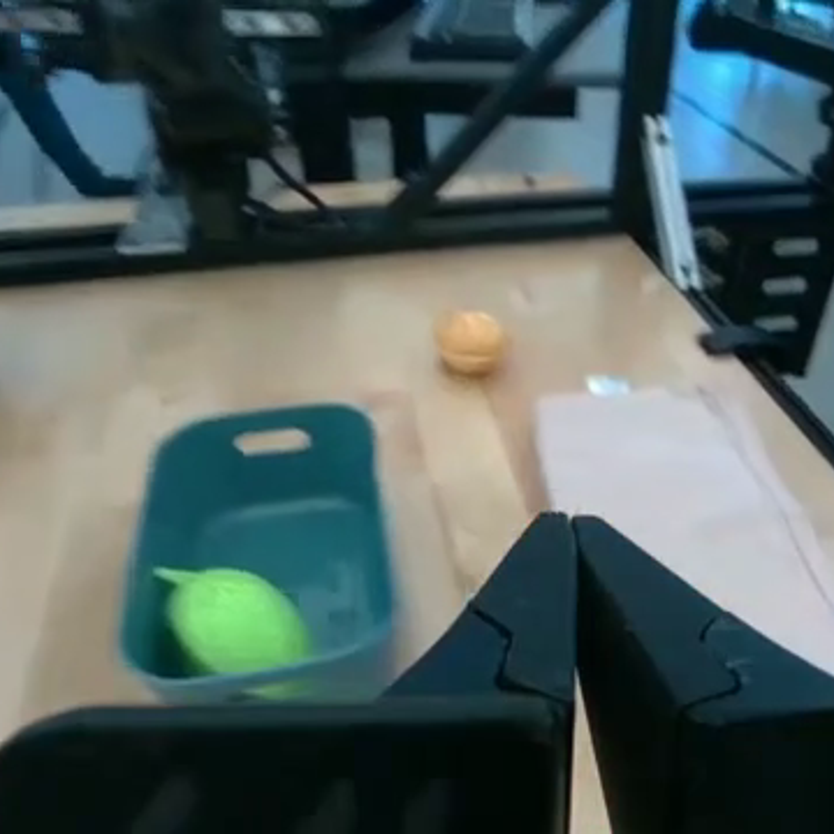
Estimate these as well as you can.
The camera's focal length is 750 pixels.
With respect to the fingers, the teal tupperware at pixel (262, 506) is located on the left.
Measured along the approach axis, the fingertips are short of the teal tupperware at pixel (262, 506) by 26.2 centimetres.
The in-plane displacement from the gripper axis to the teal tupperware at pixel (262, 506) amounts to 14.1 centimetres left and 12.1 centimetres down.
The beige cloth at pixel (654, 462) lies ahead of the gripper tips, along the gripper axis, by 29.6 centimetres.
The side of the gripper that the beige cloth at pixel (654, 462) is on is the right.
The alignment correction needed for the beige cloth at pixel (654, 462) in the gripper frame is 7.2 centimetres right and 11.0 centimetres down.
